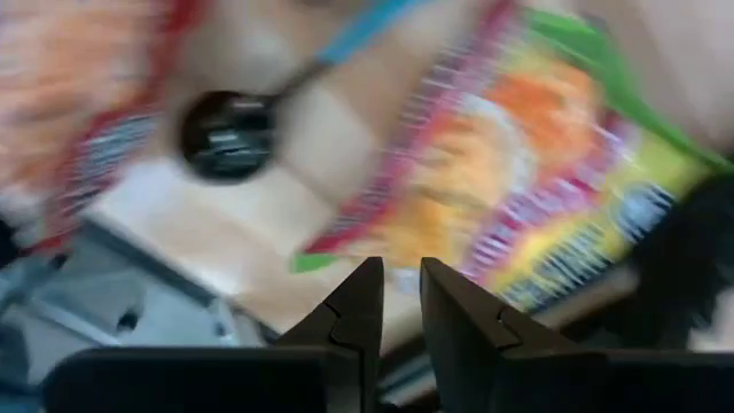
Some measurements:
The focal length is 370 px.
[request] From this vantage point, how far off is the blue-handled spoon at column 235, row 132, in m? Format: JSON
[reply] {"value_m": 0.168}
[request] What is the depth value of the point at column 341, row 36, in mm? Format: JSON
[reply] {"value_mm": 152}
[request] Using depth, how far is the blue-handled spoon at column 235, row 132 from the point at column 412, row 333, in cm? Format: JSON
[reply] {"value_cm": 16.6}
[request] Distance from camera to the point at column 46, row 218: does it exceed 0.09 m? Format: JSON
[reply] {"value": true}
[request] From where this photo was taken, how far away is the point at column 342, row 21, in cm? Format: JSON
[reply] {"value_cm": 14.9}
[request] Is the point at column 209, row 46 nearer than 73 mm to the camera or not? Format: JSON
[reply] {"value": false}
